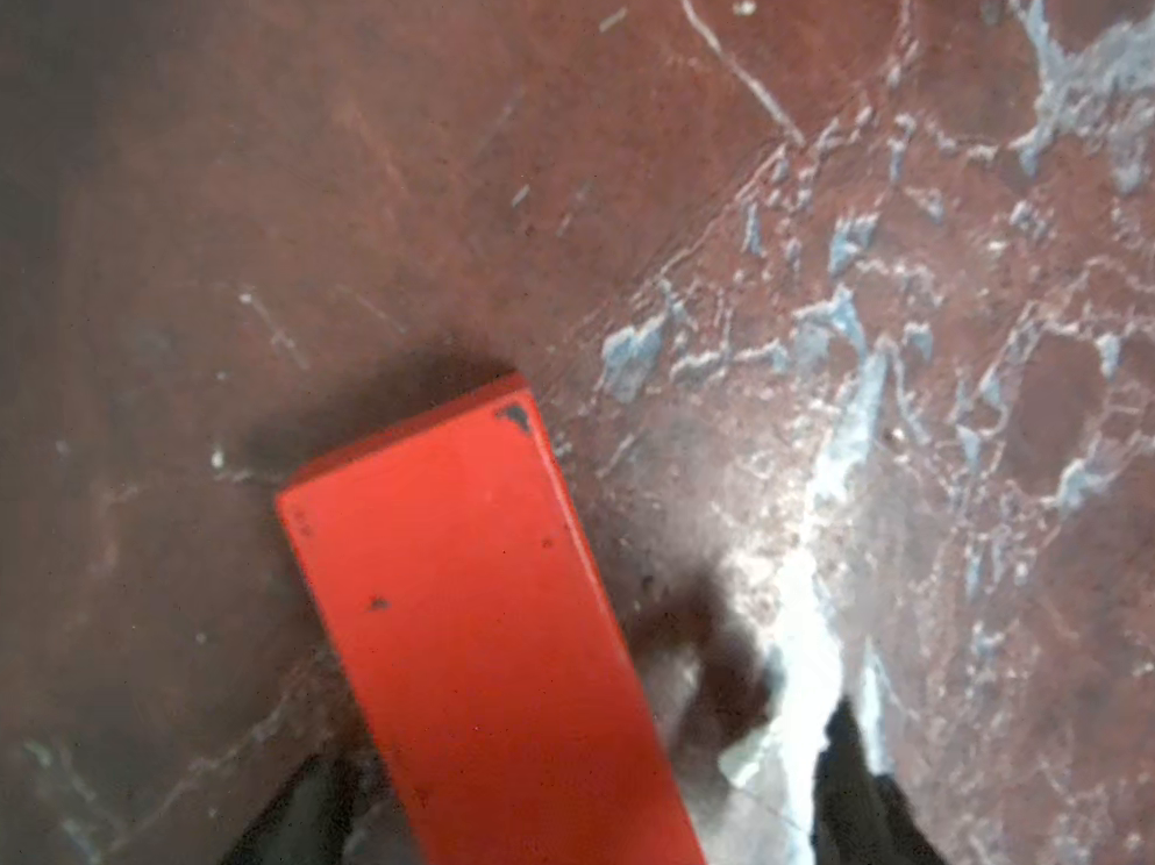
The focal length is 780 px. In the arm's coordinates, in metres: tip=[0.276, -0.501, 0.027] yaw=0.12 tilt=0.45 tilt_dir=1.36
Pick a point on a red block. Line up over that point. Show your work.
Red block: pixel (491, 686)
Spot straight below the gripper: (577, 780)
Error right in the image ≈ -0.011 m
Error up in the image ≈ 0.015 m
Image right, in the arm's axes = (cos(yaw), sin(yaw)) = (cos(0.12), sin(0.12)) = (0.993, 0.120)
Image up, in the arm's axes = (-sin(yaw), cos(yaw)) = (-0.120, 0.993)
Move = error right · image right + error up · image up = -0.011 · (0.993, 0.120) + 0.015 · (-0.120, 0.993) = (-0.013, 0.014) m
Target = tip + move = (0.276, -0.501) + (-0.013, 0.014) = (0.263, -0.487) m
Distance to move = √((-0.013)² + 0.014²) = 0.019 m
Lined up before moving (within 0.02 m)? 0.019 < 0.02, so yes
